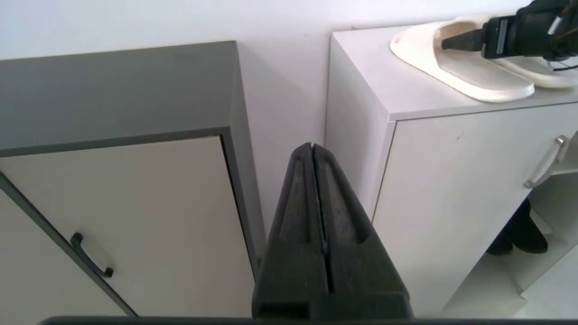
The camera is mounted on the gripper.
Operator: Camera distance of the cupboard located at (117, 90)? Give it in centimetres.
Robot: The z-distance from the camera to the cupboard located at (117, 90) is 41.4 cm.
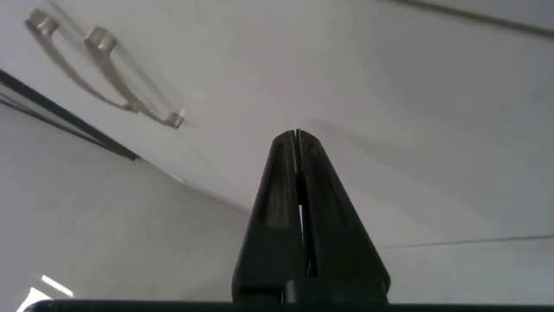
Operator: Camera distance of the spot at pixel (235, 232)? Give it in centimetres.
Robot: The z-distance from the camera to the spot at pixel (235, 232) is 87.9 cm.
